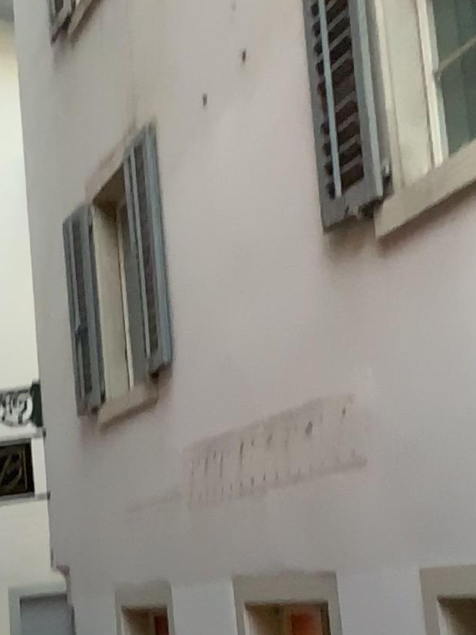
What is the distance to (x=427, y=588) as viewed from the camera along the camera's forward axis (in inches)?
188

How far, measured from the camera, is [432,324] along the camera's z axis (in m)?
4.68

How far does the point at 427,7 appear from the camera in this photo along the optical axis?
16.3 feet

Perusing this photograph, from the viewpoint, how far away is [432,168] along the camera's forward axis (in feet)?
15.6

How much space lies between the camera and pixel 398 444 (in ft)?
16.0
